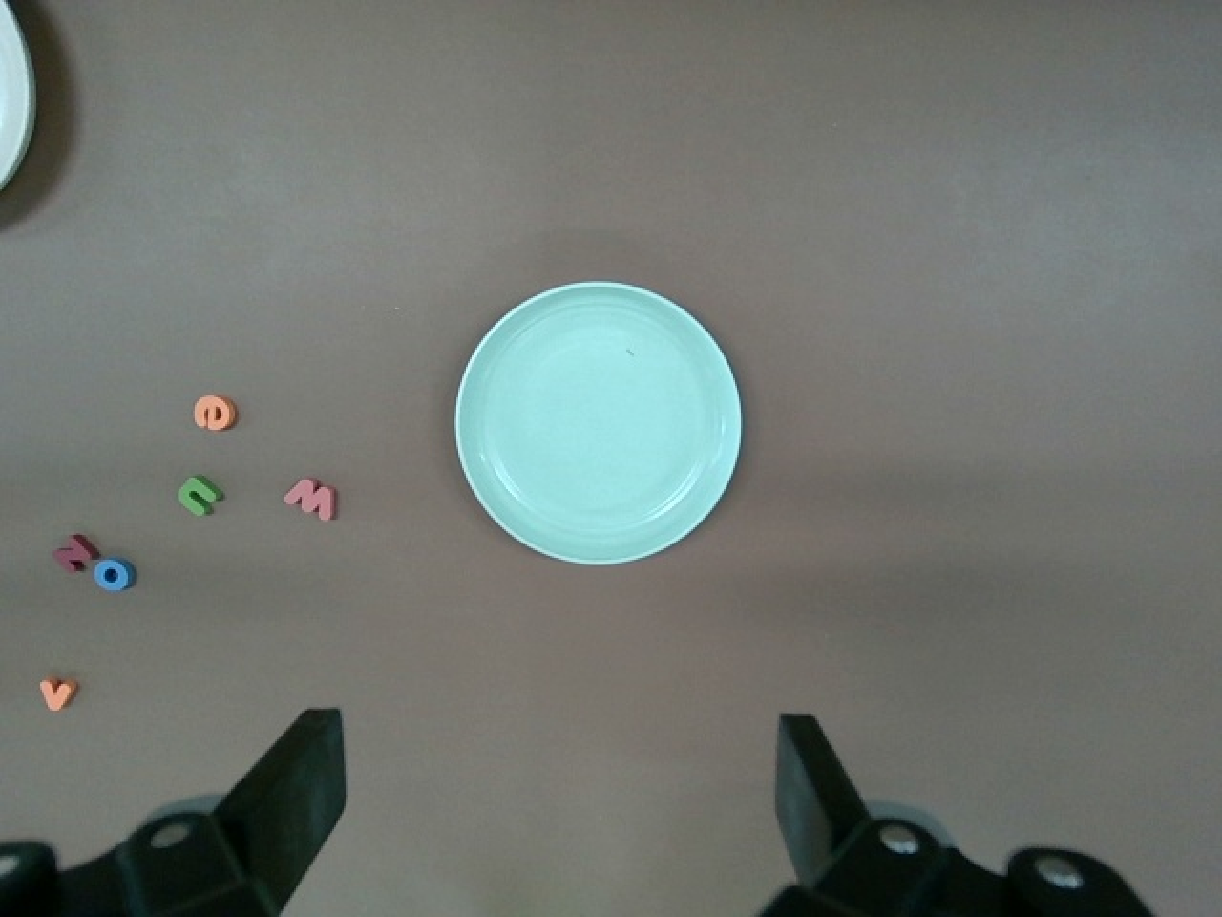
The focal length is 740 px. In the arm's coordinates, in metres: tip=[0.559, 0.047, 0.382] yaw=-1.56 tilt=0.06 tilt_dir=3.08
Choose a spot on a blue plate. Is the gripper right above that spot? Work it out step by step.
Blue plate: at (600, 415)
Where the gripper would land: (597, 453)
Error right in the picture ≈ 0.001 m
Error up in the picture ≈ 0.028 m
Picture right, in the arm's axes = (cos(yaw), sin(yaw)) = (cos(-1.56), sin(-1.56)) = (0.011, -1.000)
Picture up, in the arm's axes = (-sin(yaw), cos(yaw)) = (1.000, 0.011)
Move = error right × picture right + error up × picture up = 0.001 × (0.011, -1.000) + 0.028 × (1.000, 0.011) = (0.028, -0.001) m
Goal = tip + move = (0.559, 0.047) + (0.028, -0.001) = (0.587, 0.046) m
Distance to move = √(0.028² + (-0.001)²) = 0.028 m
Lined up (within 0.02 m)? 0.028 ≥ 0.02, so no
